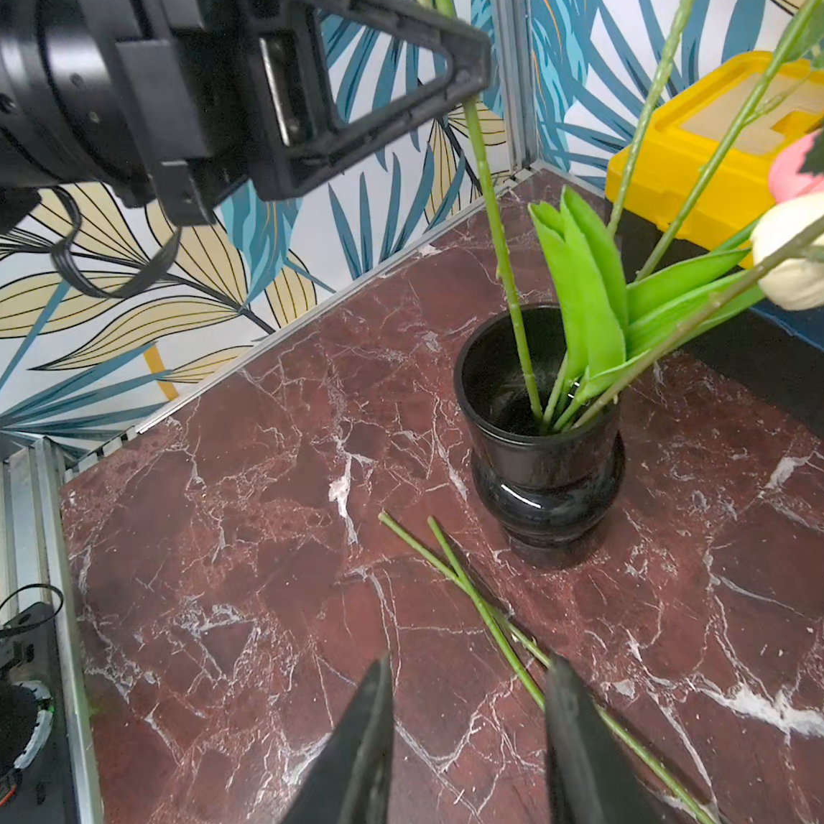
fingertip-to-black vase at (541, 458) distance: 0.16 m
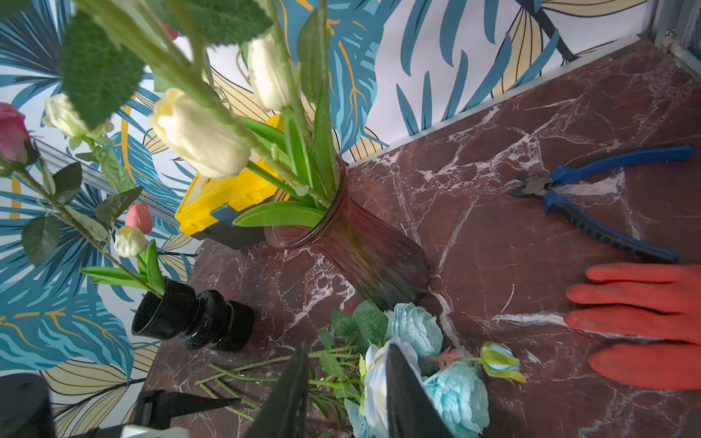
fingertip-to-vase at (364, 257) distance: 0.17 m
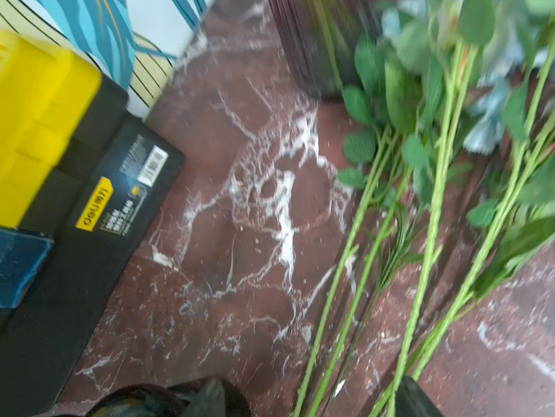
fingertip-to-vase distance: 0.26 m
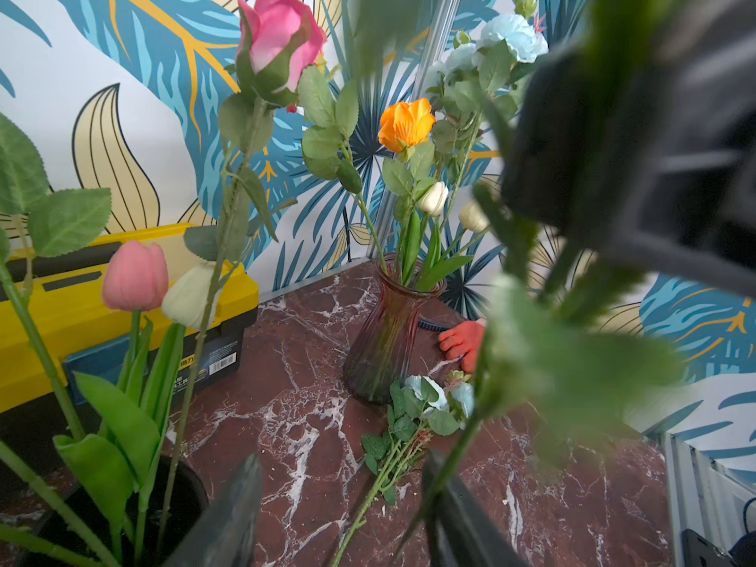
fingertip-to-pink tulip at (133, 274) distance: 0.18 m
